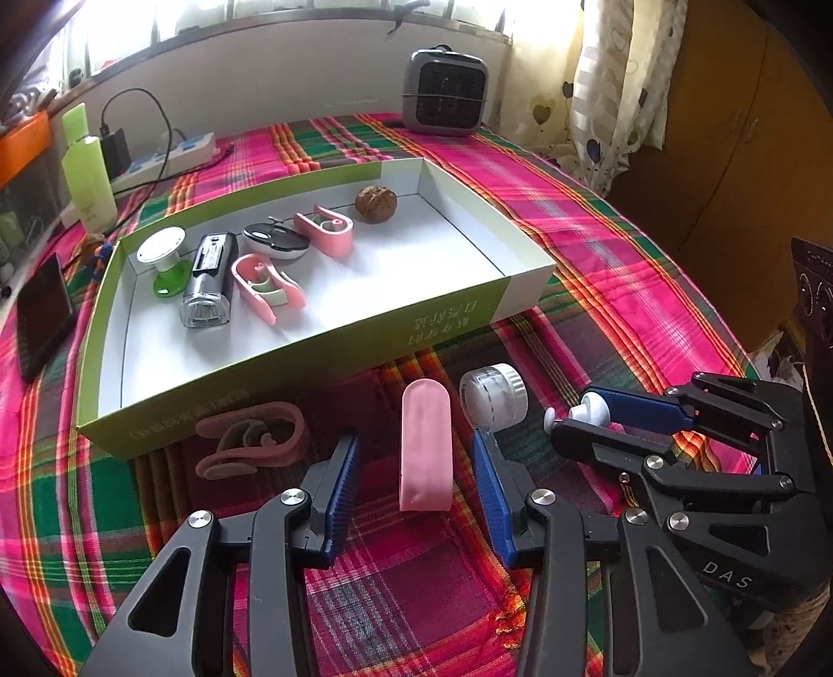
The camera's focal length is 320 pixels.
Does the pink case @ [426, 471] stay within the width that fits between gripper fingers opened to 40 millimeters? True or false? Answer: true
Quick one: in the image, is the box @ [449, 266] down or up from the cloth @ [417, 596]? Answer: up
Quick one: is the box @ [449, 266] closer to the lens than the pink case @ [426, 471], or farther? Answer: farther
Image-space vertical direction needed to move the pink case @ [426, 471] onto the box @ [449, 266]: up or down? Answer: up
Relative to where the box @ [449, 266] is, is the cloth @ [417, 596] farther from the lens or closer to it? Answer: closer
